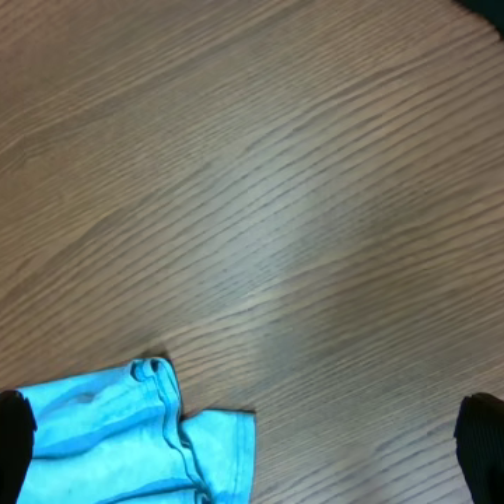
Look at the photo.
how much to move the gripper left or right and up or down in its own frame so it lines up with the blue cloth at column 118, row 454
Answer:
11.5 centimeters left; 26.6 centimeters down
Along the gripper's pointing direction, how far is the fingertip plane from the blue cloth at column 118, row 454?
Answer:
22.3 centimeters
